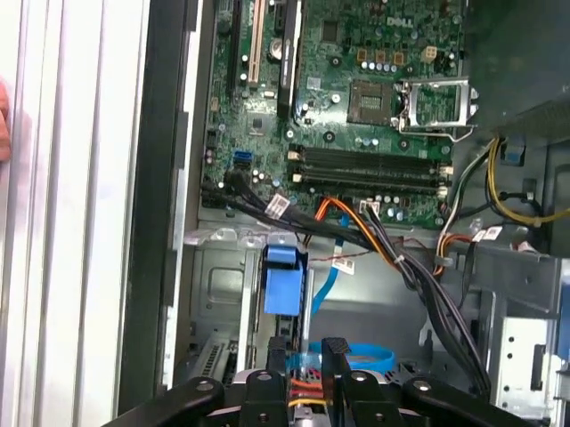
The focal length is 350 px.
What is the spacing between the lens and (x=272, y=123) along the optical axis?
350 millimetres

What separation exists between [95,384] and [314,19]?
440 millimetres

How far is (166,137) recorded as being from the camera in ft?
0.624

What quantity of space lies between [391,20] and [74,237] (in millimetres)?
393

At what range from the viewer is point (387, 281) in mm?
376

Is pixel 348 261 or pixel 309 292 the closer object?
pixel 309 292

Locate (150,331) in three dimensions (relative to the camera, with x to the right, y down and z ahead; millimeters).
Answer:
(-72, 61, 191)

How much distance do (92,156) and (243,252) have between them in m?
0.186

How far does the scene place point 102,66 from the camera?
1.185 ft

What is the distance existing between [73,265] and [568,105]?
0.452m

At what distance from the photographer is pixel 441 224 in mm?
355

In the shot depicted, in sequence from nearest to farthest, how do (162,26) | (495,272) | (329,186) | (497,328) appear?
(162,26) < (497,328) < (495,272) < (329,186)

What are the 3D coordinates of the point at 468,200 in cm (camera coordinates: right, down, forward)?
(19.5, -1.9, 36.8)

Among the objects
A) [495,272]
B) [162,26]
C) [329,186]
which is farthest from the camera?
[329,186]

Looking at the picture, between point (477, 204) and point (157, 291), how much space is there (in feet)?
1.085

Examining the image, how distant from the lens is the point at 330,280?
0.302m

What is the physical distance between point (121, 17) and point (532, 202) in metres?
0.471

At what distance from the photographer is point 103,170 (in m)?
0.363

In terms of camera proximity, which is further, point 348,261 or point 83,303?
point 83,303

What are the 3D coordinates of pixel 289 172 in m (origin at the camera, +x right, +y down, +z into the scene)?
(0.006, -0.045, 0.346)

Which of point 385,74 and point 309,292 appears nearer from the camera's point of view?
point 309,292

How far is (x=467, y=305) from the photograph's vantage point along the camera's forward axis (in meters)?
0.365

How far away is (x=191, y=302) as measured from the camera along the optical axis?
0.360 m
